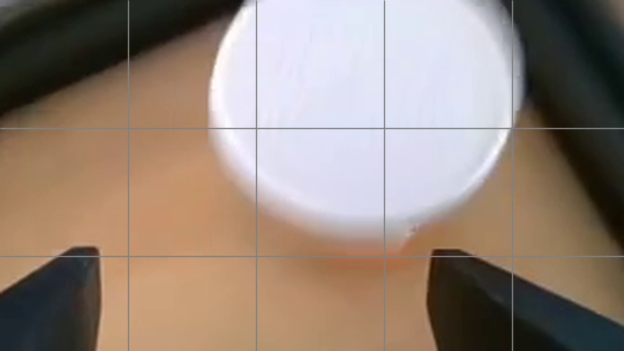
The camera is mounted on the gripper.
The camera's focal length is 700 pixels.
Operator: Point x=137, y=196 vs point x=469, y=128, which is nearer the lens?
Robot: That's point x=469, y=128.
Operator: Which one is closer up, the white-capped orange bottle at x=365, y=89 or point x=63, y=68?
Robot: The white-capped orange bottle at x=365, y=89 is nearer.
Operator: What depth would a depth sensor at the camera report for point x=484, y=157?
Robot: About 10.4 centimetres from the camera.
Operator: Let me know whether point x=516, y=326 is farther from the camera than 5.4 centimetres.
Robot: Yes
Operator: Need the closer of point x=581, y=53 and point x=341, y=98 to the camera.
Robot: Point x=341, y=98 is in front.
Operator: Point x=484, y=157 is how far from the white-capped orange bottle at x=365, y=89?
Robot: It comes to 2.0 centimetres.
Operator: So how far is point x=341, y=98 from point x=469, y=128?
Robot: Approximately 1.9 centimetres.
